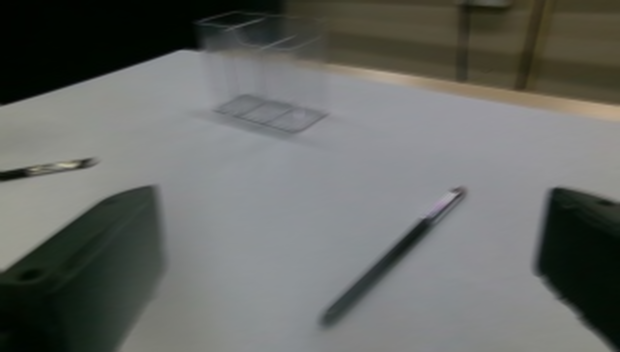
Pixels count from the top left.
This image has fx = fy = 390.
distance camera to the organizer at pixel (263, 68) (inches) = 14.5
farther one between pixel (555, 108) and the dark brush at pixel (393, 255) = pixel (555, 108)
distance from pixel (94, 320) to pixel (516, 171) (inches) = 12.5
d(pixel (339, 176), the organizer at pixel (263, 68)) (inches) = 5.3
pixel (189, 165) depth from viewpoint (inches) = 13.6
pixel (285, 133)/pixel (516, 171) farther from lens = pixel (285, 133)
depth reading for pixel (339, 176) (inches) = 12.4
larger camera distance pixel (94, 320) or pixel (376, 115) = pixel (376, 115)
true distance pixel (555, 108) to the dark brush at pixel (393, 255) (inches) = 13.4
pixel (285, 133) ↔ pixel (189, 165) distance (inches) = 3.9
